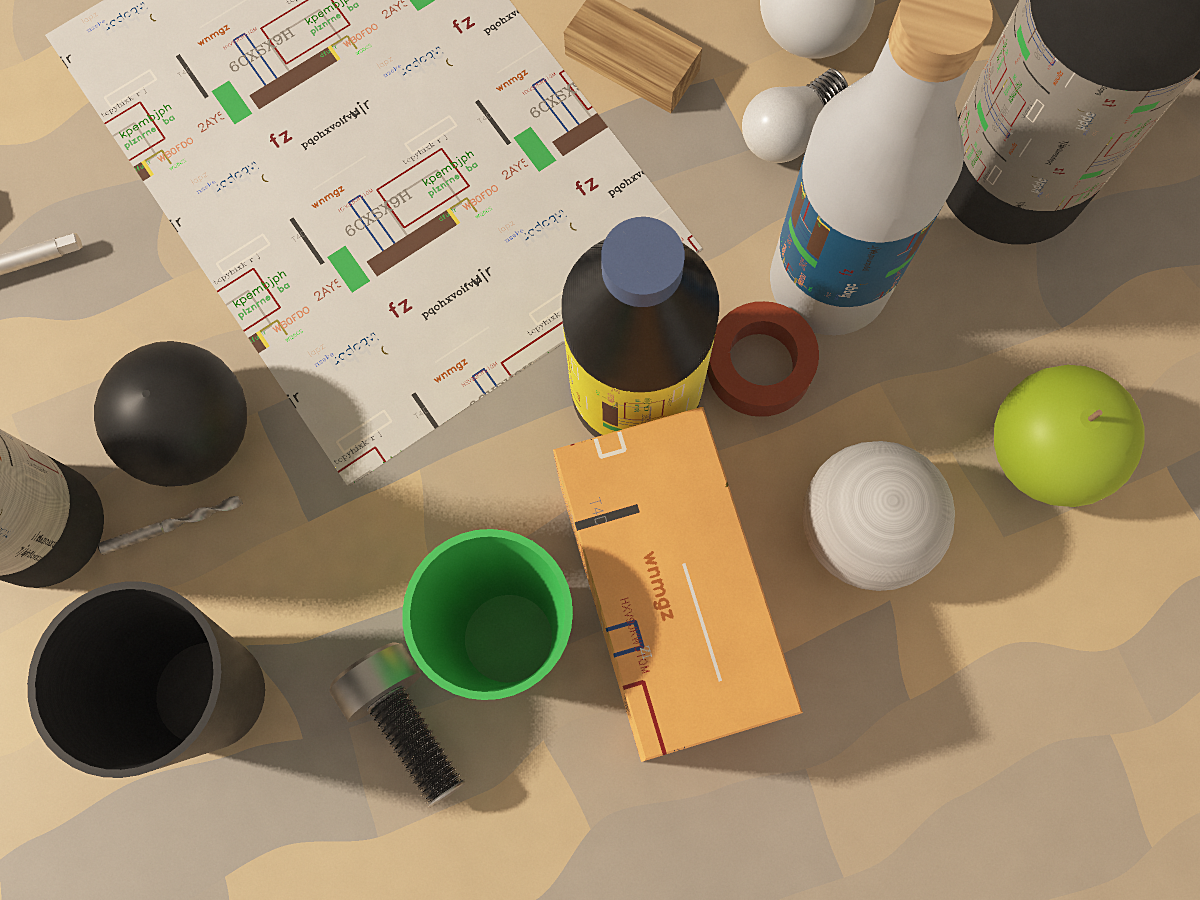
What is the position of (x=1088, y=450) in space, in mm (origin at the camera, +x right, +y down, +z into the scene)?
(211, 0, 558)

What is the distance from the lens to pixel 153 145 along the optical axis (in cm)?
66.1

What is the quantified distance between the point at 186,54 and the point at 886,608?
0.453 m

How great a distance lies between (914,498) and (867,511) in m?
0.021

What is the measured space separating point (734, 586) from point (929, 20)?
0.230m

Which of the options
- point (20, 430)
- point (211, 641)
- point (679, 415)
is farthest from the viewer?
point (20, 430)

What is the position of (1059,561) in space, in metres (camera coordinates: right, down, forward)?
(0.215, 0.052, 0.605)

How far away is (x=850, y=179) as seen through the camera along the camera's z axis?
490 millimetres

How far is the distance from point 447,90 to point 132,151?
164 millimetres

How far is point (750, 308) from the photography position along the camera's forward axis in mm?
616

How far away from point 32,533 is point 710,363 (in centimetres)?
30.9

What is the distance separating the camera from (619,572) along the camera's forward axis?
0.530 meters

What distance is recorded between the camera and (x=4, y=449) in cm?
52.0

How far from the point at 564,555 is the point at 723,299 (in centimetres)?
14.9

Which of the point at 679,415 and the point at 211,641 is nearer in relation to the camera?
the point at 211,641

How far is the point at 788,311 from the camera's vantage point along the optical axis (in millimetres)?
616

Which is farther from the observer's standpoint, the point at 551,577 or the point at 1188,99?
the point at 1188,99

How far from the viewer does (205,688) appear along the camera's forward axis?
1.941 feet

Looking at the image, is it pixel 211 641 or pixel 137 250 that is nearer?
pixel 211 641

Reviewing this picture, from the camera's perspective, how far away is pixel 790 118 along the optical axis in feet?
2.040

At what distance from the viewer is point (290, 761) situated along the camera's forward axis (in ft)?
1.926

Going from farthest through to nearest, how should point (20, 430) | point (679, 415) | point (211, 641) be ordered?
point (20, 430) > point (679, 415) > point (211, 641)

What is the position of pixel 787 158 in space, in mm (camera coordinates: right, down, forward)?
(92, -144, 636)
